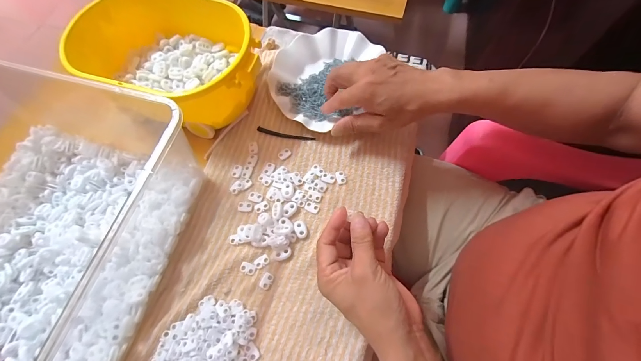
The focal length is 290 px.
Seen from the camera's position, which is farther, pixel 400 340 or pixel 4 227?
pixel 4 227

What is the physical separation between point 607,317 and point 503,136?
0.26 metres

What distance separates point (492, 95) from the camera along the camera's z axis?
32.9cm

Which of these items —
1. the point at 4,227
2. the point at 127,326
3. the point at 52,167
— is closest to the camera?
the point at 127,326

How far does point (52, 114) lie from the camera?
40.8 cm

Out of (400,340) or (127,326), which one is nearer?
(400,340)

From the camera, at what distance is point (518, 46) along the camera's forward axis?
707 mm

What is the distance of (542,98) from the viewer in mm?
322

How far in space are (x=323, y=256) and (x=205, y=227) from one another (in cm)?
16.9

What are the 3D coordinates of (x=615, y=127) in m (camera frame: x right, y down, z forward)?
(0.337, -0.060, 0.326)

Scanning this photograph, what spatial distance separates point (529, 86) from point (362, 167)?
211mm

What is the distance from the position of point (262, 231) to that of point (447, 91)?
10.89 inches

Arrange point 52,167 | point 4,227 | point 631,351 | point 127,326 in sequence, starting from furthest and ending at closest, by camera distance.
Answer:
1. point 52,167
2. point 4,227
3. point 127,326
4. point 631,351

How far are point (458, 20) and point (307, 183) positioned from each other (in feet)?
4.01

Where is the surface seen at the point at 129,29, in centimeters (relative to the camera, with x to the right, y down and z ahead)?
(-28.3, -22.3, 42.3)

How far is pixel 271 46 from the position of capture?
1.565ft

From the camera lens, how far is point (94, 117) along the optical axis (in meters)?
0.39

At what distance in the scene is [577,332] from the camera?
21.7cm

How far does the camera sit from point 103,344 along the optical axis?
0.986ft

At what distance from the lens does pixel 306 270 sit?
34.3cm

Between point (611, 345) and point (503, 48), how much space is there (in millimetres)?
744

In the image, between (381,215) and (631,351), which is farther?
(381,215)

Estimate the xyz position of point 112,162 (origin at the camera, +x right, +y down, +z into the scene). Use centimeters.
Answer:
(-27.7, -2.4, 38.1)
